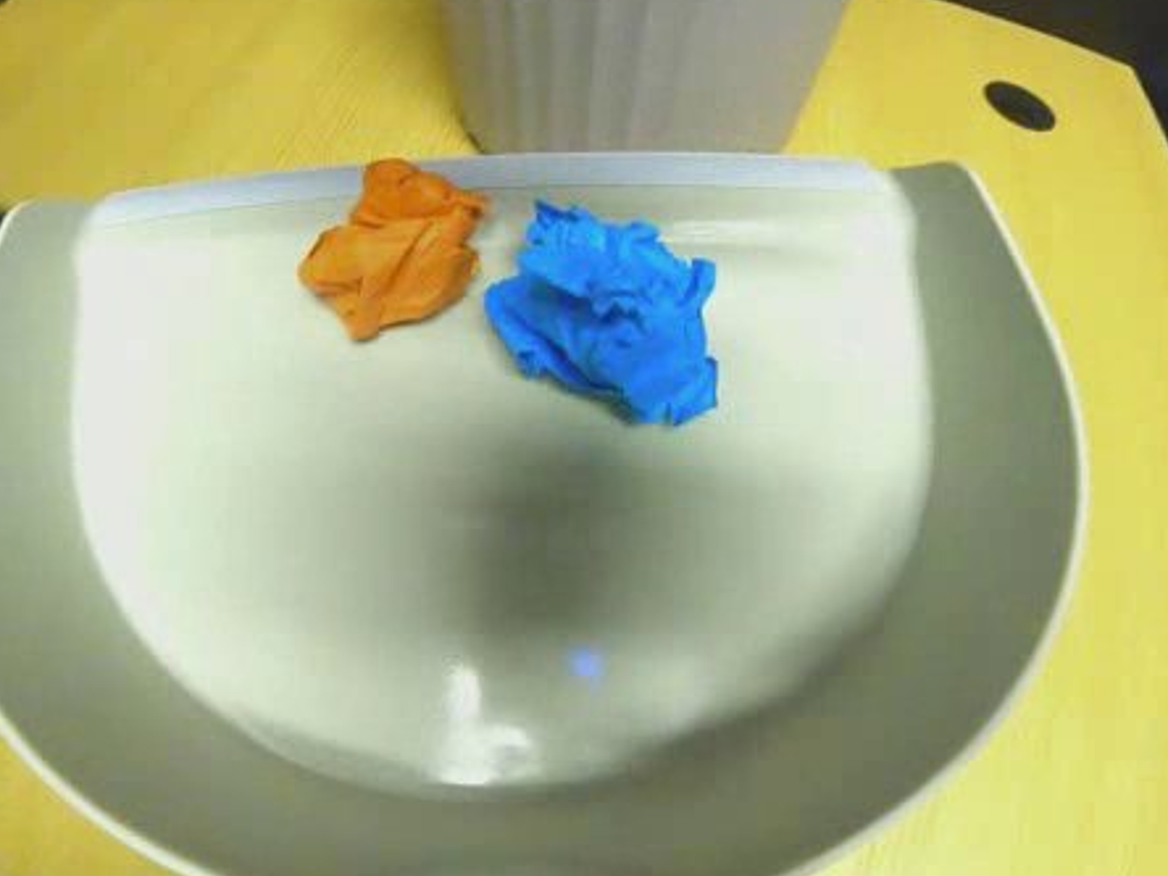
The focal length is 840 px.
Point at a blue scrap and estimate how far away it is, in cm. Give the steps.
Location: (593, 316)
Endpoints: (520, 272), (705, 347)
Size in pixels = sqrt((705 - 520)**2 + (347 - 272)**2) = 200 px
Physical size ~ 4.1 cm
Depth = focal length * physical size / size in pixels = 840 * 4.1 / 200 = 17.2 cm
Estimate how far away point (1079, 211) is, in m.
0.389
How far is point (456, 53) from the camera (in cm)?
35.2
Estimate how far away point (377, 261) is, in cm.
16.9
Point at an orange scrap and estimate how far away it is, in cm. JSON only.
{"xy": [393, 264], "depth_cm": 17.0}
